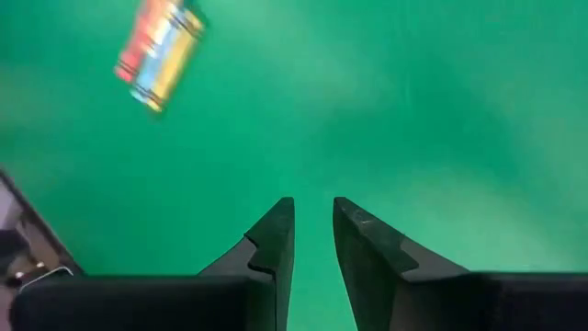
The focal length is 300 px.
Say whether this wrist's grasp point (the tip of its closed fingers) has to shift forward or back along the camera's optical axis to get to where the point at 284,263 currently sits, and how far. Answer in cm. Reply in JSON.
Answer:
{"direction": "back", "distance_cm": 3.9}

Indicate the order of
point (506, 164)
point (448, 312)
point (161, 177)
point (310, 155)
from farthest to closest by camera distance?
1. point (161, 177)
2. point (310, 155)
3. point (506, 164)
4. point (448, 312)

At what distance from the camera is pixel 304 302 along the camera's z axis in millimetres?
217

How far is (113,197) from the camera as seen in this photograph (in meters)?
0.281

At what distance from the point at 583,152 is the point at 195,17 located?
23.4 cm

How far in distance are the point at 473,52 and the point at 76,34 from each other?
30.8 centimetres

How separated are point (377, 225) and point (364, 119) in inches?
4.09

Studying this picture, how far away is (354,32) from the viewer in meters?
0.168

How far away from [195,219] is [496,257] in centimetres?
20.8

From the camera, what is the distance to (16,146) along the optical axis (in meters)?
0.336

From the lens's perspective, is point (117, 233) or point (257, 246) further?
point (117, 233)

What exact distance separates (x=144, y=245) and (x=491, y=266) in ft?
0.892

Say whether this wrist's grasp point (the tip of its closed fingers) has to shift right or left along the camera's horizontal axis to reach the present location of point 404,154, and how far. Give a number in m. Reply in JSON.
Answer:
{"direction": "right", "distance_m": 0.053}

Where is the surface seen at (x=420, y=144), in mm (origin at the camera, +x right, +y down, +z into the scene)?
(71, -10, 165)

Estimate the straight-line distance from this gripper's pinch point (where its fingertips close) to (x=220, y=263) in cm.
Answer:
5.4

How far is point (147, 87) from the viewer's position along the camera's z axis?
23.2cm

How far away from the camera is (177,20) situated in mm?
207

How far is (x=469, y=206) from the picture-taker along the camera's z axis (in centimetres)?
16.2

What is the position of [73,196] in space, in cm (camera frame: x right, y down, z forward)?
(-22.9, 3.4, 30.8)

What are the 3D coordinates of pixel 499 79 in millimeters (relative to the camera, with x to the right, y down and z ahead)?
(101, -41, 145)

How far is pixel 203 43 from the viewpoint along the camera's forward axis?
20.9cm

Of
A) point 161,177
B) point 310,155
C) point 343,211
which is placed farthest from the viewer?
point 161,177

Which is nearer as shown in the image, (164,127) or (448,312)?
(448,312)

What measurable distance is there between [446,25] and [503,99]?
47 mm

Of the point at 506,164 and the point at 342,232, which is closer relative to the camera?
the point at 342,232

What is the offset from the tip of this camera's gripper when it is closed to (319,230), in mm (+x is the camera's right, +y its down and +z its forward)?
(7, 26, 92)

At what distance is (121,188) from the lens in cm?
27.4
